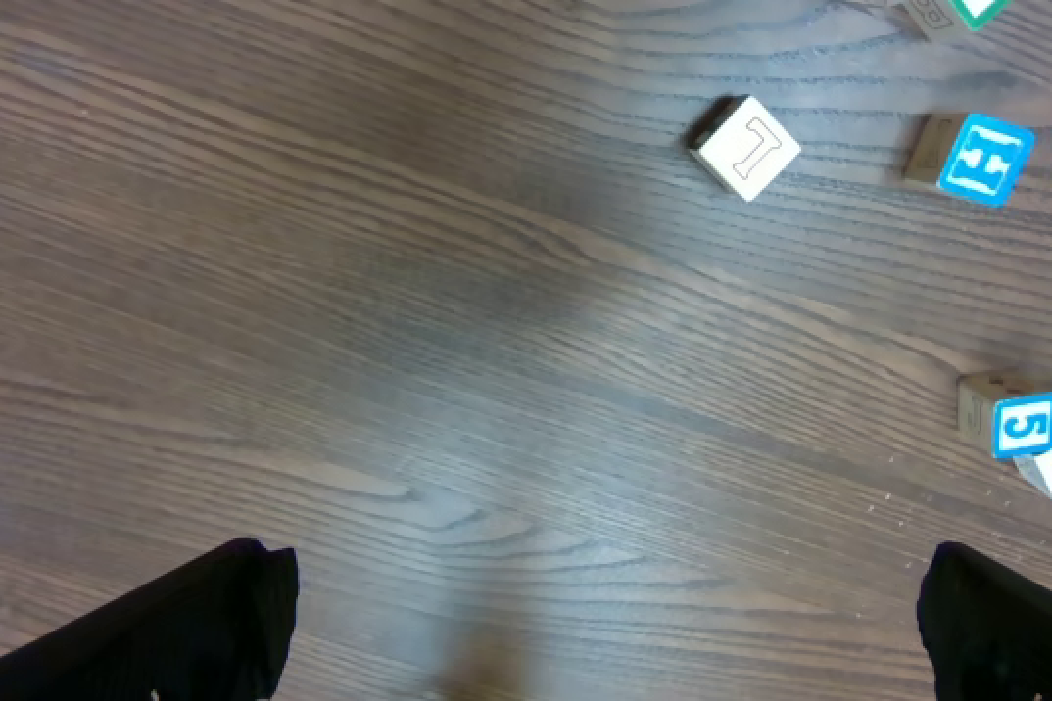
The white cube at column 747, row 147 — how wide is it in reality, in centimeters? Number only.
3.3
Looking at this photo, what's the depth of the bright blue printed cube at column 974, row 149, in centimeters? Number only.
25.1
